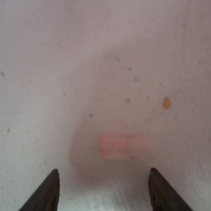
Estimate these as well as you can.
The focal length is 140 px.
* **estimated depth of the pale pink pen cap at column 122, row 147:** 4 inches
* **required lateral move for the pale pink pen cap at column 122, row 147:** Right
